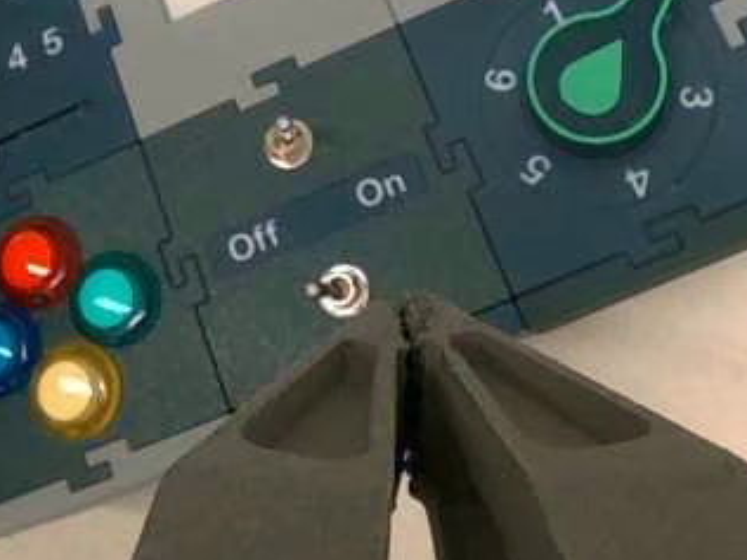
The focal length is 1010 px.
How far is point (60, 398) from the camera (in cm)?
33.7
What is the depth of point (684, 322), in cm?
38.4
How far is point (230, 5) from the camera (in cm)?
36.1
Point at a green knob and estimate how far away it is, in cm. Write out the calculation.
Position in the image: (596, 74)
Edges: (536, 42), (665, 59)
Span in the image = sqrt((665 - 536)^2 + (59 - 42)^2) = 130 px
Physical span ≈ 3.9 cm
Depth = focal length * physical span / span in the image = 1010 * 3.9 / 130 = 30.3 cm
